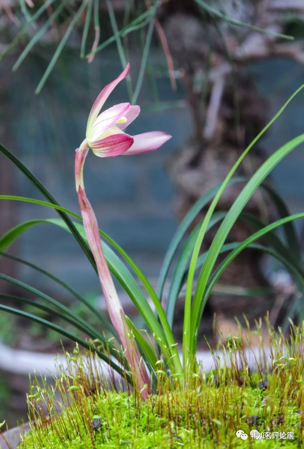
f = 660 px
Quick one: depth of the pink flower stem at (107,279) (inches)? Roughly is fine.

11

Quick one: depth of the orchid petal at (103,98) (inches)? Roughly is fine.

10

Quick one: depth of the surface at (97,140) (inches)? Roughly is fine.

10

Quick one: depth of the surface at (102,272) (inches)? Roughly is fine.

11

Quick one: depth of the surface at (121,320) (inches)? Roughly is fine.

11

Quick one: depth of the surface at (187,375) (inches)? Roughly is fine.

11

